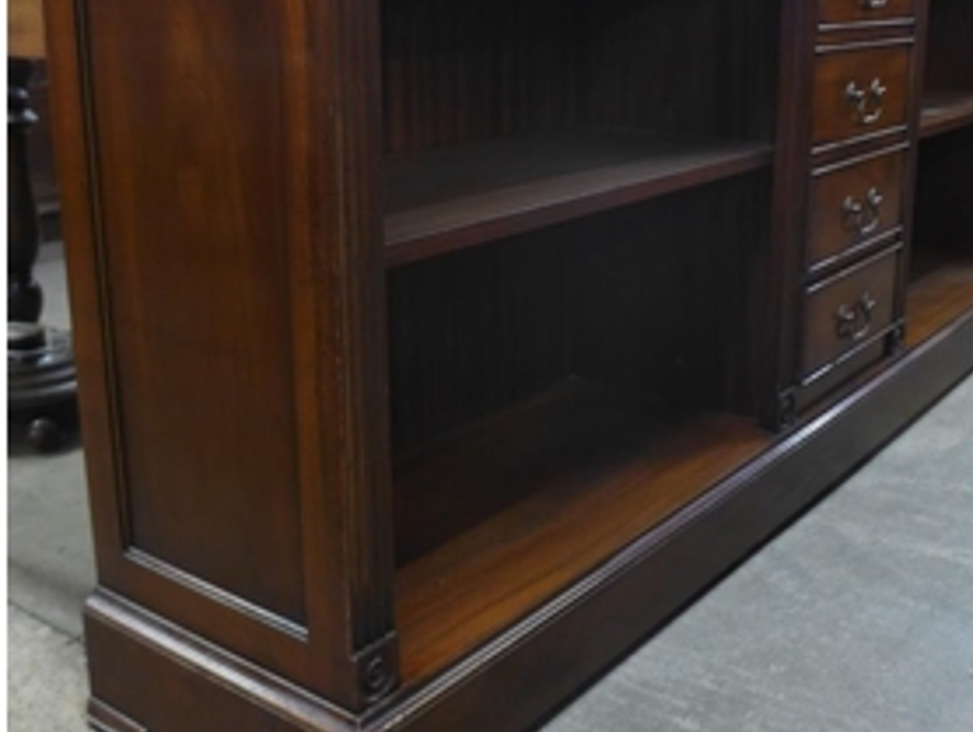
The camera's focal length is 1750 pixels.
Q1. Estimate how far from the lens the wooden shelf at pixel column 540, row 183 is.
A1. 188.1 centimeters

